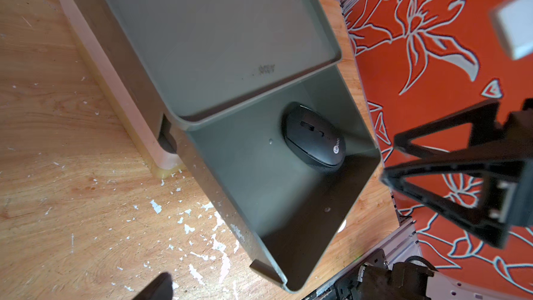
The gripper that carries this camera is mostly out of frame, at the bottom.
Query: The black oval mouse right of the gripper?
Result: yes
Query: Teleop check — nudging the hand 27 centimeters forward, would it still be short of the black oval mouse?
Result: no
